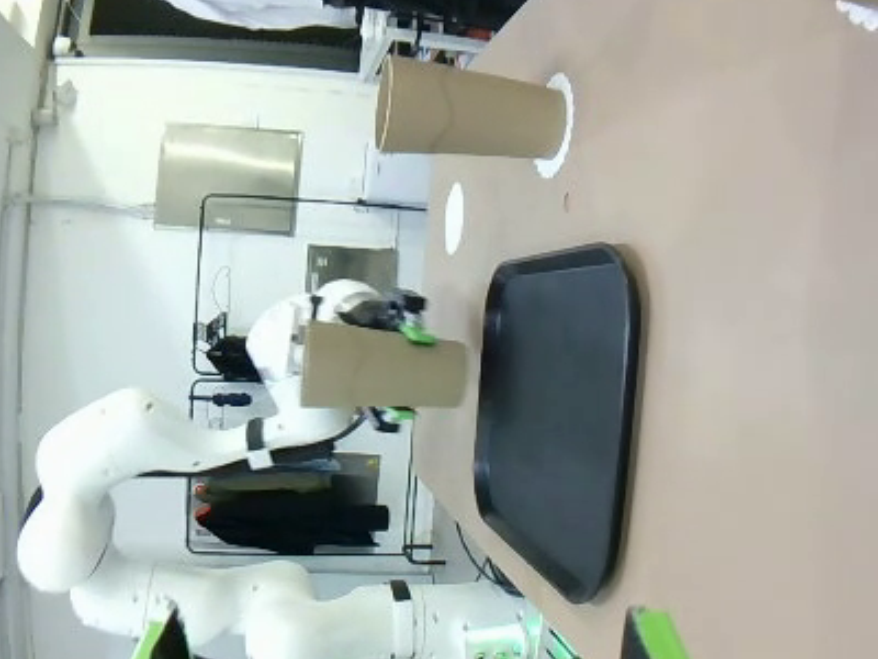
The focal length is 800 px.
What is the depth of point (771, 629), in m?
0.354
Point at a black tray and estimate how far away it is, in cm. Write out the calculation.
Location: (558, 365)
Opposite edges: (543, 574), (568, 252)
Span in the image = √((568 - 543)² + (574 - 252)²) = 323 px
Real span ≈ 26.1 cm
Distance from the camera = focal length × real span / span in the image = 800 × 26.1 / 323 = 64.6 cm
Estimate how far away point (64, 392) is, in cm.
414.9
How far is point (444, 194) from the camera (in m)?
1.093
